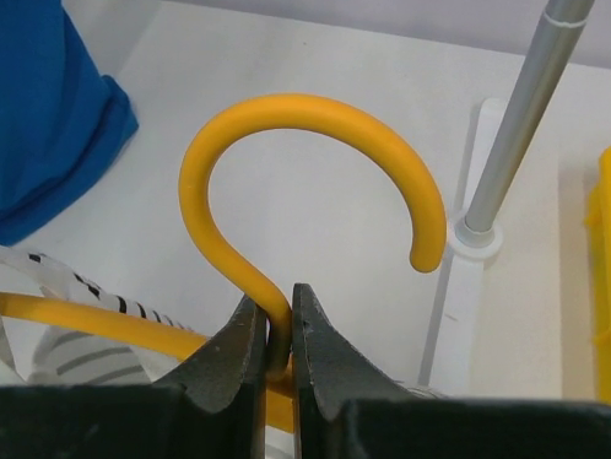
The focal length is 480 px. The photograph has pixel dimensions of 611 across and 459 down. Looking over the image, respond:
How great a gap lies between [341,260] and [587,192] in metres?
0.275

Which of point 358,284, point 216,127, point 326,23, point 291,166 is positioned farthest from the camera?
point 326,23

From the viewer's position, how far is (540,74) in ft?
0.949

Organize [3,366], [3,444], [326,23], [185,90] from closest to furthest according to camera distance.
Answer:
[3,444], [3,366], [185,90], [326,23]

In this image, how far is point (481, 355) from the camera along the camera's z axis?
42.3cm

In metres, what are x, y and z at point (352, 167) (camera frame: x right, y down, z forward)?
(0.052, -0.068, 0.532)

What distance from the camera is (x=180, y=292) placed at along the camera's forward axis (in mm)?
457

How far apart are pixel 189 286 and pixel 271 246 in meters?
0.089

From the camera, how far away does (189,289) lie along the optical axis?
0.459m

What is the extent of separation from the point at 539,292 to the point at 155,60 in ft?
1.752

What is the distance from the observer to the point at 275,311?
120 mm

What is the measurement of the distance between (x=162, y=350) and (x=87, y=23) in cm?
67.6

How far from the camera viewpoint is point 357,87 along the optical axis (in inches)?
23.49

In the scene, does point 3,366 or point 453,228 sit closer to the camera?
point 3,366

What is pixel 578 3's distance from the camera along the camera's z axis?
0.251 meters

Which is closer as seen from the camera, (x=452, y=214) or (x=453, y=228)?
(x=453, y=228)

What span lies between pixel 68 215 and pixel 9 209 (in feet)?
0.184

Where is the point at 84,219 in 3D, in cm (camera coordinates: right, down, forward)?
(-23.5, -1.1, 50.2)

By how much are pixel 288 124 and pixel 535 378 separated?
0.407 m

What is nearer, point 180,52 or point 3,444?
point 3,444

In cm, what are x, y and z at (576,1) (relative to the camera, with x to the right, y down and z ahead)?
(14.1, -11.8, 25.1)

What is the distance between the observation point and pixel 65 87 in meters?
0.511

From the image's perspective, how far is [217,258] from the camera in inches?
4.51
